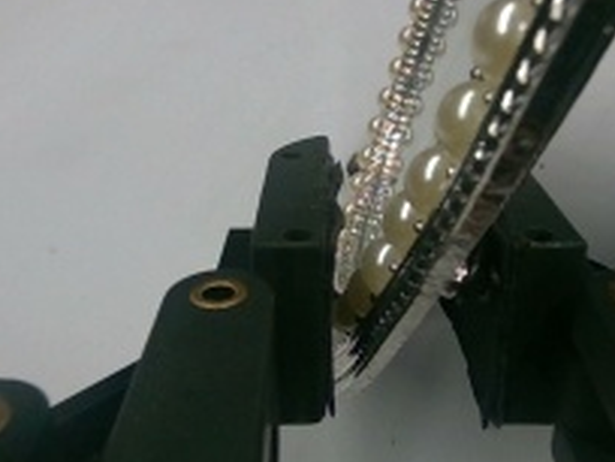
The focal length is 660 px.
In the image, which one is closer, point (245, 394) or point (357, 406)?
point (245, 394)

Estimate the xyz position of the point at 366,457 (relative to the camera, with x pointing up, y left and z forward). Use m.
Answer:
(-0.051, -0.013, 0.147)

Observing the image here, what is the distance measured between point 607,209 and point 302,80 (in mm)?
114

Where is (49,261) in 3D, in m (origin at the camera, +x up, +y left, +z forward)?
(-0.009, 0.077, 0.203)

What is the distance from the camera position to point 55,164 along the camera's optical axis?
23.1cm

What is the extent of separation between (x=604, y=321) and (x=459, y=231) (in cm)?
1.9

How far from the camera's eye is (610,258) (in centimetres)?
16.6

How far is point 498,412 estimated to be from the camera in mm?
87

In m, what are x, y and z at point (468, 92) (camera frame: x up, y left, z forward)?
(0.016, -0.019, 0.075)

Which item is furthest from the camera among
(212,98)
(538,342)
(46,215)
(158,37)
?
(158,37)

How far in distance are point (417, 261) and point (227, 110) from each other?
162 millimetres

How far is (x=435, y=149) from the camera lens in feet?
0.267

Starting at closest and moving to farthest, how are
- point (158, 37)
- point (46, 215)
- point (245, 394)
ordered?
point (245, 394) → point (46, 215) → point (158, 37)

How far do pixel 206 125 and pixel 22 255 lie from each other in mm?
72

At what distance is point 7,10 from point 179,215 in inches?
6.83

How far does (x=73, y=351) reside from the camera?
18.0 cm

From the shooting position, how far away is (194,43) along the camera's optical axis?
263 mm

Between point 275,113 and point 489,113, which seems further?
point 275,113

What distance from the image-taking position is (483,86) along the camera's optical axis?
7.3cm

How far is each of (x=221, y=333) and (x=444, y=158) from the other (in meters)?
0.034

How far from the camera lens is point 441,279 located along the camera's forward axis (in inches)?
3.33

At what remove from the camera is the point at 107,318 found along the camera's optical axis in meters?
0.185

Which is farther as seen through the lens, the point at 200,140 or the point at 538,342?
the point at 200,140
